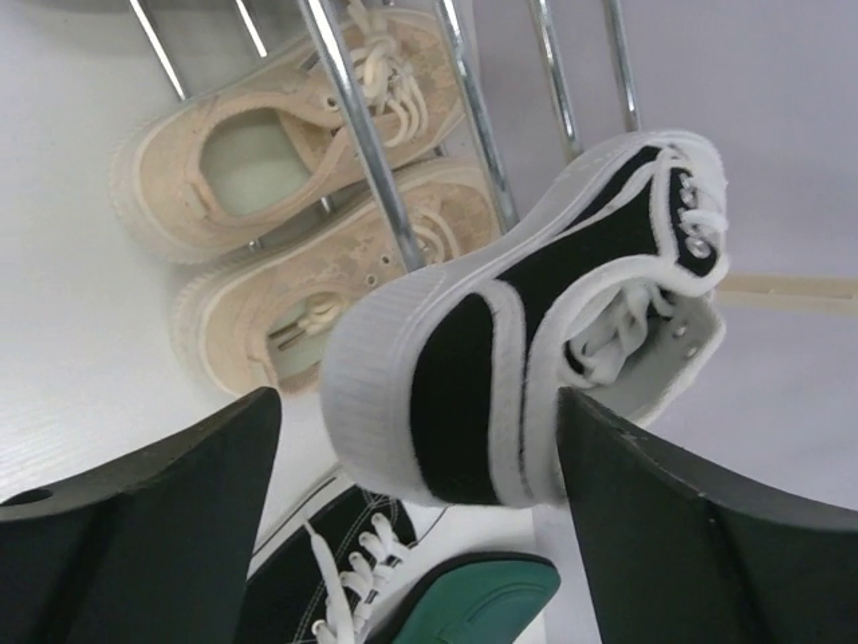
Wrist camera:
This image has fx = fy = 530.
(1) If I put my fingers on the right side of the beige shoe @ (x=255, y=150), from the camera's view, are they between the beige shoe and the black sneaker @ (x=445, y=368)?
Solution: Yes.
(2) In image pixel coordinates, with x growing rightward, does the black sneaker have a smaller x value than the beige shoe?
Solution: No.
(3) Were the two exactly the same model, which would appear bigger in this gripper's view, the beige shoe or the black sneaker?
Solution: The black sneaker.
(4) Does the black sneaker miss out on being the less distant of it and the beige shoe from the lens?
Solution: No.
